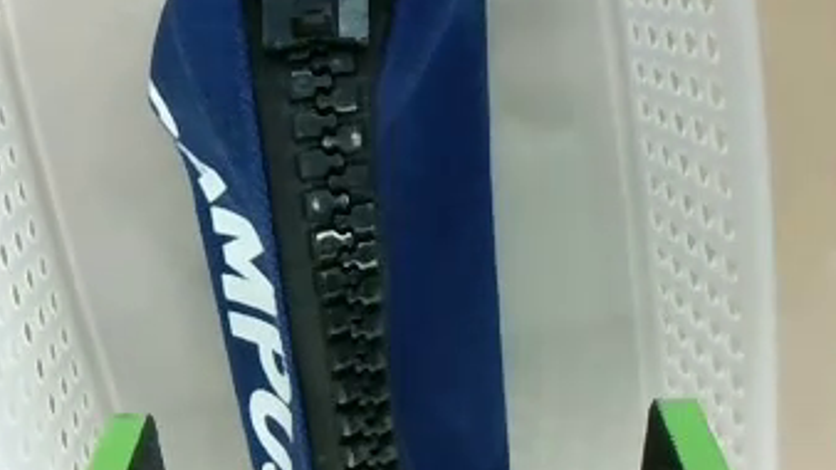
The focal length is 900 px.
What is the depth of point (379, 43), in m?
0.180
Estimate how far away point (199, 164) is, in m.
0.203
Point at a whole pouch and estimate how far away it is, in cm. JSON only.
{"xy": [317, 70], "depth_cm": 17.5}
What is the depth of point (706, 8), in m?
0.215
